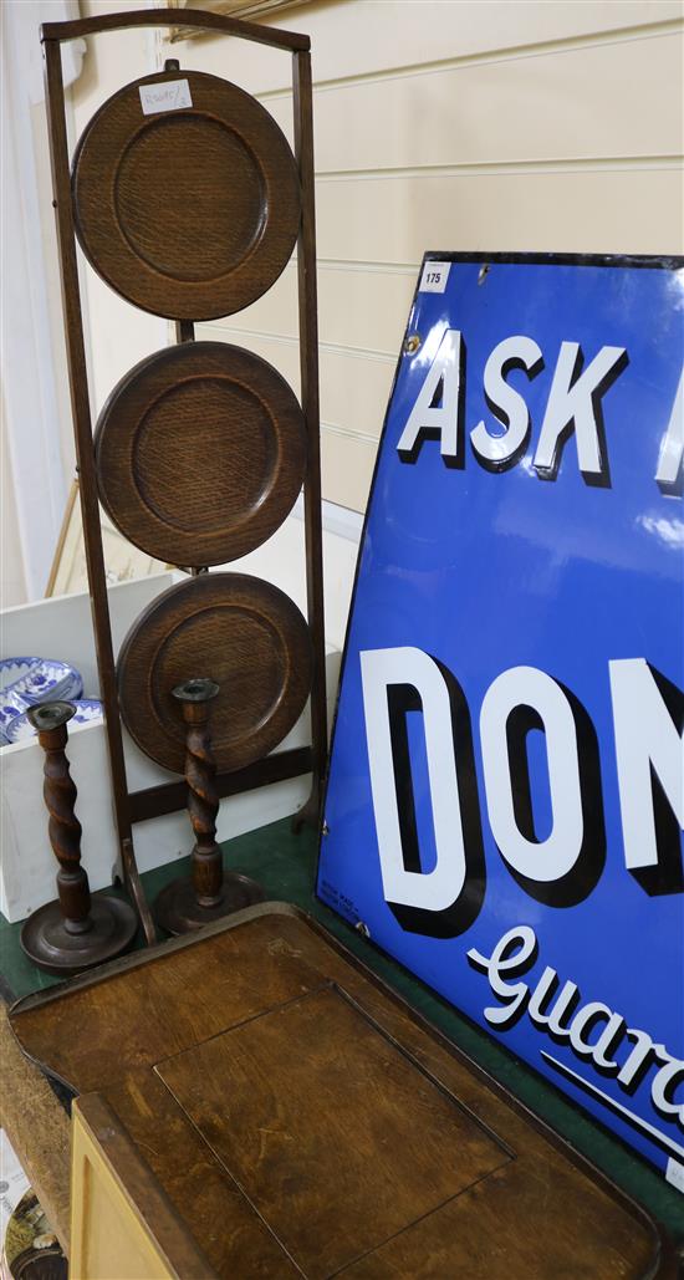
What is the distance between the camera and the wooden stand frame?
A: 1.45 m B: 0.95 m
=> A: 1.45 m
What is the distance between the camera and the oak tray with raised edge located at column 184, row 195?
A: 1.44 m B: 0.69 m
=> A: 1.44 m
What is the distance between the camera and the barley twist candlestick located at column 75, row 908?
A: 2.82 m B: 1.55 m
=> B: 1.55 m
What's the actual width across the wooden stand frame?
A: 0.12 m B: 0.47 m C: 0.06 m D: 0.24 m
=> D: 0.24 m
